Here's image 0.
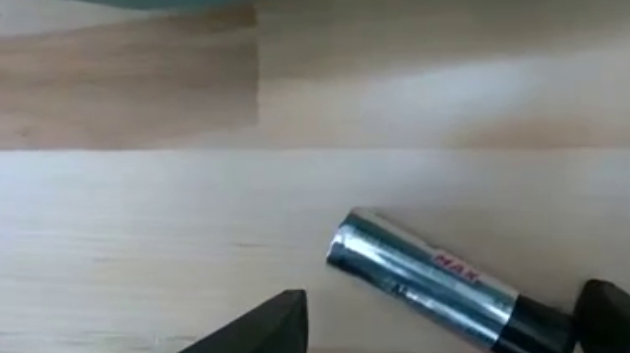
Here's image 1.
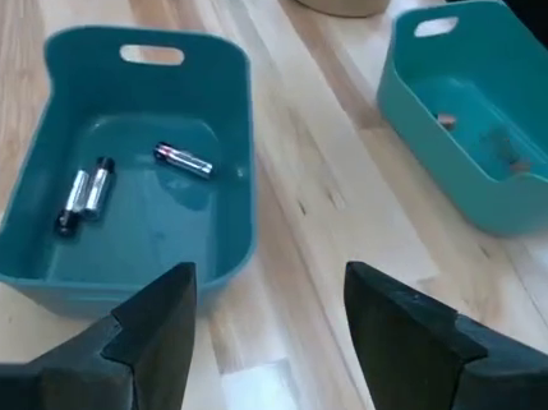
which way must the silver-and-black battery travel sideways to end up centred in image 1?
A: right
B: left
A: right
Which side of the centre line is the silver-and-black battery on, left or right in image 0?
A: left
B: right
B: right
